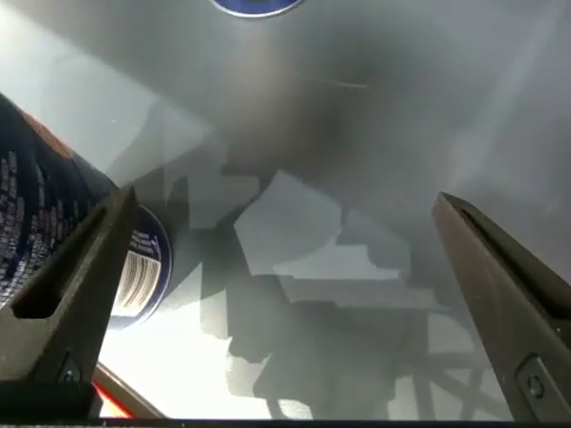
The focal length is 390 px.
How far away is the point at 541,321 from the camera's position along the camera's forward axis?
0.080 metres

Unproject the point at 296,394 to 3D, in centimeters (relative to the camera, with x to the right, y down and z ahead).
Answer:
(0.5, 7.8, 17.2)

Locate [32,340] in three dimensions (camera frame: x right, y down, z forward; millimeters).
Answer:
(-46, 23, 68)

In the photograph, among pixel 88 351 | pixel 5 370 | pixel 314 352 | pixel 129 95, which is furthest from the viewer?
pixel 129 95

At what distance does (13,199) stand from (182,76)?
0.154 metres

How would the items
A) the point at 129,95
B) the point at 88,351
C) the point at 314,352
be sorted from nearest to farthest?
the point at 88,351 → the point at 314,352 → the point at 129,95

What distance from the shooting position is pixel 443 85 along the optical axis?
0.731 feet

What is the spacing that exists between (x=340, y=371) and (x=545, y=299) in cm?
10.6

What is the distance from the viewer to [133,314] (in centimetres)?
17.1

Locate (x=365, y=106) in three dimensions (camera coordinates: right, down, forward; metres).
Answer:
(0.044, -0.059, 0.219)

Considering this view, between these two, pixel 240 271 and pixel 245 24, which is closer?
pixel 240 271

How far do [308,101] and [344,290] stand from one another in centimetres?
10.5

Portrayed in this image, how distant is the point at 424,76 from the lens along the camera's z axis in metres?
0.225

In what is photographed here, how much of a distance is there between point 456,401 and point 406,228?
0.078 m

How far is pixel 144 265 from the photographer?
0.159 metres

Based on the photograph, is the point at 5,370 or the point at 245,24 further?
the point at 245,24

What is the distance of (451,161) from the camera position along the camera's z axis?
0.684 ft

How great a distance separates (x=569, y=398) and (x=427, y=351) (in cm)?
11.0

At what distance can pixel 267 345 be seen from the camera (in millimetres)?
179

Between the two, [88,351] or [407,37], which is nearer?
[88,351]

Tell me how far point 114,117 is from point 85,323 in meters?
0.163

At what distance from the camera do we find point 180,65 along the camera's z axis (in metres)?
0.226

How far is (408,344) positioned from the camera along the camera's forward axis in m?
0.180
